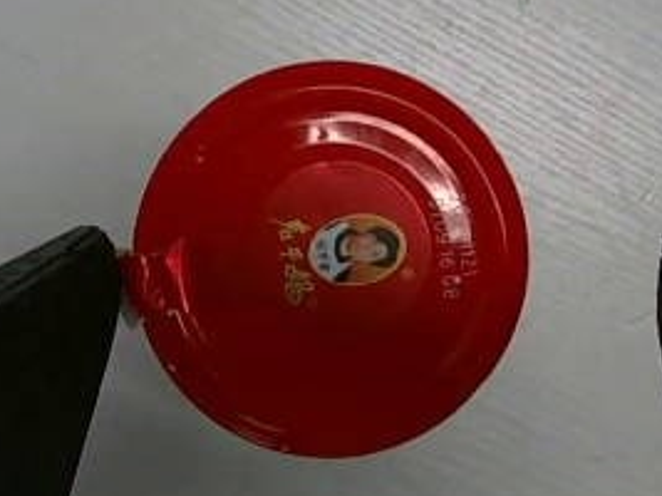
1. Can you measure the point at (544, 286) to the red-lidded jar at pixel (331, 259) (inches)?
about 6.1 inches
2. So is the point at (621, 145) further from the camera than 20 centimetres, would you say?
yep
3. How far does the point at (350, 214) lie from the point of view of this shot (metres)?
about 0.156 metres
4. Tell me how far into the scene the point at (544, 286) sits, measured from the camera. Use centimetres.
about 29.6 centimetres
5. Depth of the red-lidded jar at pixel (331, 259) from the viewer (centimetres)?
about 15.6 centimetres
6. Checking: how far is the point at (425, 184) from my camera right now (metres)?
about 0.156 metres
